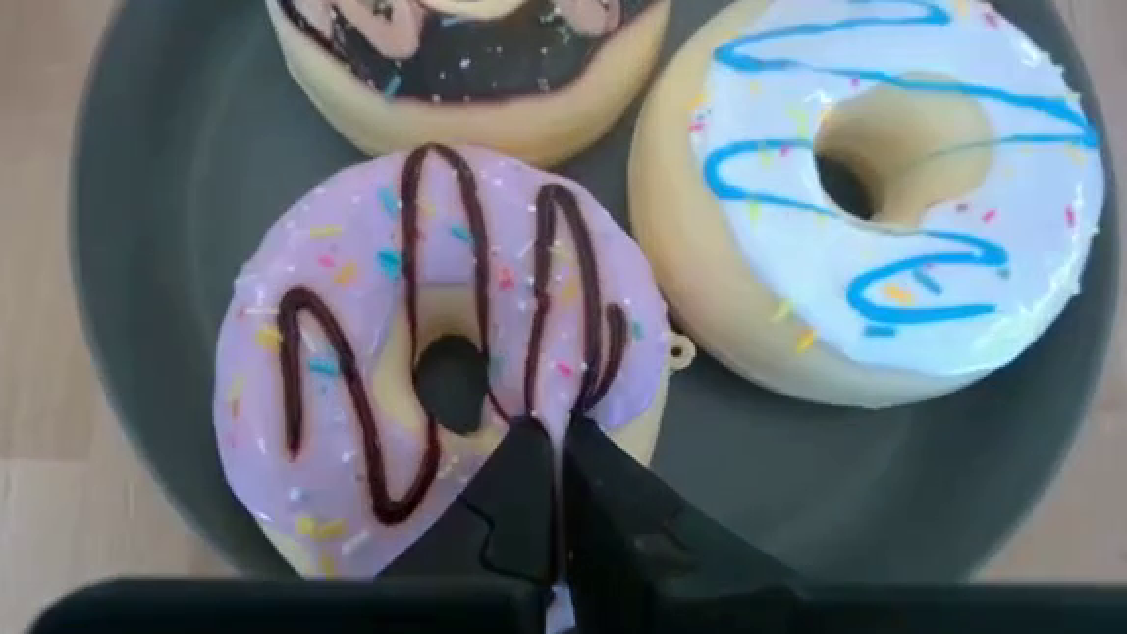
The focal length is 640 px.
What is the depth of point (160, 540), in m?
0.12
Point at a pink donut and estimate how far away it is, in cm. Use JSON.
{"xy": [448, 242], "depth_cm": 9.9}
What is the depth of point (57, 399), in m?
0.13
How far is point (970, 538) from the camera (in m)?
0.11
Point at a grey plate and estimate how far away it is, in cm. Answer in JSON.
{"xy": [880, 497], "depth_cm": 12.1}
